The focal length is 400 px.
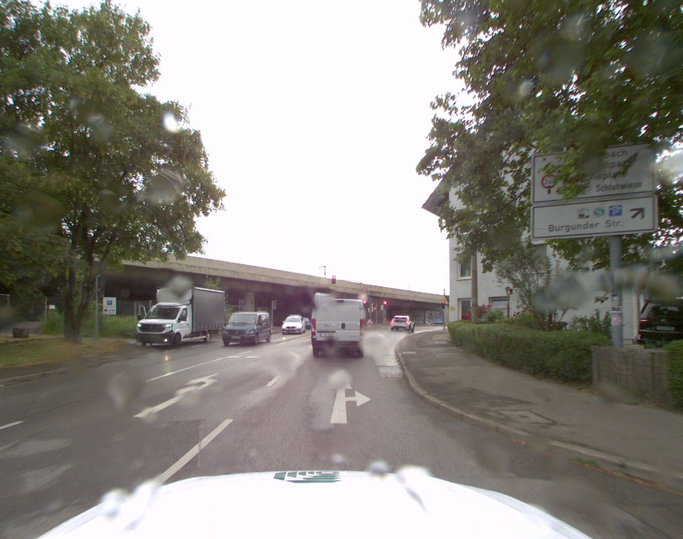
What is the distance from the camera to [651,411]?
6.41 metres

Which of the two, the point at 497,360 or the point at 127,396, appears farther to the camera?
the point at 497,360

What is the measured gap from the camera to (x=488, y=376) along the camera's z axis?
9819 mm

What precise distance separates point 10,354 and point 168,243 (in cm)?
1031

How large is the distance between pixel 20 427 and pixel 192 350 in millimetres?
12975

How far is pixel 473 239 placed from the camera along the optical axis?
39.2 ft

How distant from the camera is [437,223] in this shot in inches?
466

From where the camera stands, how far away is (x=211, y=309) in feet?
78.9

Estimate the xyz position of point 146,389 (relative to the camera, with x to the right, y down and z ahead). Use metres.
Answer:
(-4.42, 2.67, 8.42)

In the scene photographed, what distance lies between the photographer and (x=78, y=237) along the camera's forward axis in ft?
58.9

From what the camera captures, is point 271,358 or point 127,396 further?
point 271,358

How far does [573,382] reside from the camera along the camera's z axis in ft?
28.0

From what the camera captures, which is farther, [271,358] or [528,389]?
[271,358]

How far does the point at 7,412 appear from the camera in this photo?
20.2ft

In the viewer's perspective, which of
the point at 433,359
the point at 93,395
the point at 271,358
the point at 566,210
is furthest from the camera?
the point at 271,358

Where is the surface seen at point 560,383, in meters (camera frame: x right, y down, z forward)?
(4.55, 2.40, 8.76)

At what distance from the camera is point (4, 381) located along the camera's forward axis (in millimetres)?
8917

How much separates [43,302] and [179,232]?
6.85m

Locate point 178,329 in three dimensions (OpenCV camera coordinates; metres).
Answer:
(-8.50, 3.05, 19.74)

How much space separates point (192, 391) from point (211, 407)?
181 cm

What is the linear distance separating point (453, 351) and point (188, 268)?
107 feet

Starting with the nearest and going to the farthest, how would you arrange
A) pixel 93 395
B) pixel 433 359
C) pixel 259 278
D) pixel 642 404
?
pixel 642 404 → pixel 93 395 → pixel 433 359 → pixel 259 278

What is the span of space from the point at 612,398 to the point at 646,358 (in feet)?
3.33
